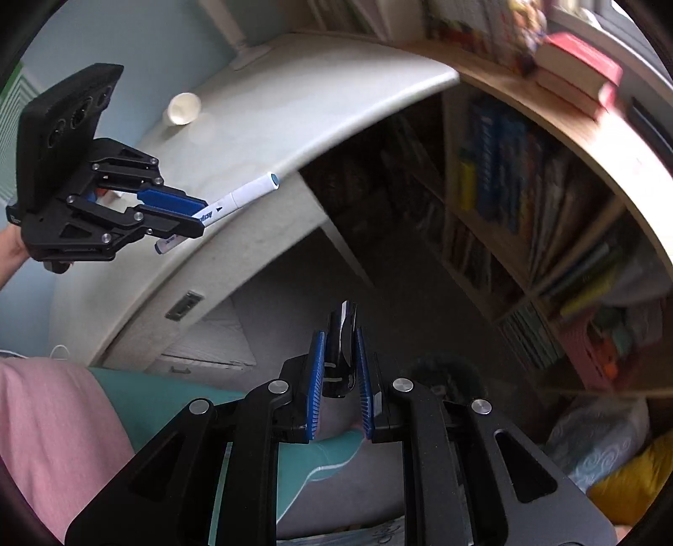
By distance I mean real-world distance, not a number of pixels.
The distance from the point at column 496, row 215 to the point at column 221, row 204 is 0.560 m.
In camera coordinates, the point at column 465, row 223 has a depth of 0.569 m.
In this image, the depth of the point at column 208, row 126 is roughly 0.350 m.
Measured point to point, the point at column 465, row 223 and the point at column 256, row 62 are 0.646 m apart.
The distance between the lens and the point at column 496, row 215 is 0.497 m.
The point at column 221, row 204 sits 0.160 m from the camera.
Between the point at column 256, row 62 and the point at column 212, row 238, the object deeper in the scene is the point at column 256, row 62.
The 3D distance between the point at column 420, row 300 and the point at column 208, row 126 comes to 0.824 m.
